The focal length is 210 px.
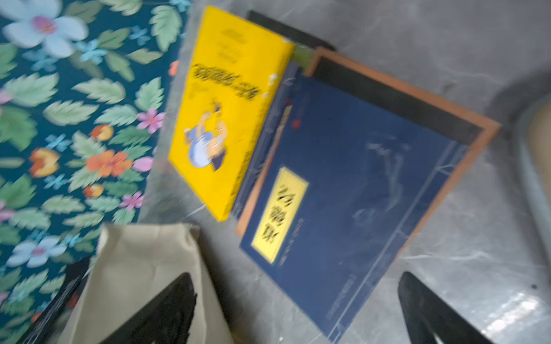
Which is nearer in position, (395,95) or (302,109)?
(395,95)

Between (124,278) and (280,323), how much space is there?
0.734 feet

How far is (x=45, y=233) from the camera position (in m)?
0.52

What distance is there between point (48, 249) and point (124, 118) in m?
0.38

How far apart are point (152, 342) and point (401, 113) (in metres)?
0.18

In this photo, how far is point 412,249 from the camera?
174mm

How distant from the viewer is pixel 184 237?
0.38m

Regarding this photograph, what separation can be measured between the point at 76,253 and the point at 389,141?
809 mm

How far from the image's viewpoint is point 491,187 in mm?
137

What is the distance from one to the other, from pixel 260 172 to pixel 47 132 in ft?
1.46

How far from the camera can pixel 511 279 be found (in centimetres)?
13.3

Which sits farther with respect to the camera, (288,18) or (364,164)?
(288,18)

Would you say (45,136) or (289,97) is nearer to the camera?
(289,97)

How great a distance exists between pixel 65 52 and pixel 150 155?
240 mm

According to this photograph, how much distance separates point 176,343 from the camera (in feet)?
0.29

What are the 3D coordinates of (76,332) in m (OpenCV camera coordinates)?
(-0.215, 0.163, 0.244)

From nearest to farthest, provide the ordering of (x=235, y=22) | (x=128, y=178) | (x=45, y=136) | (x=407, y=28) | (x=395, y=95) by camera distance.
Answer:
(x=395, y=95) → (x=407, y=28) → (x=235, y=22) → (x=45, y=136) → (x=128, y=178)

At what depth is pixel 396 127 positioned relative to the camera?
0.441 feet

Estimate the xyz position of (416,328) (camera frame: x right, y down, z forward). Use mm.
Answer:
(58, 59, 81)

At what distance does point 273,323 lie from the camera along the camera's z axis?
289 millimetres

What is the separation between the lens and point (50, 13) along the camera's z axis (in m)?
0.32

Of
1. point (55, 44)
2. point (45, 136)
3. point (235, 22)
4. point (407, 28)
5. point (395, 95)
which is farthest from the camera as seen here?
point (45, 136)

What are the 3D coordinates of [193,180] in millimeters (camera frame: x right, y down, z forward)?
(-111, 10, 290)
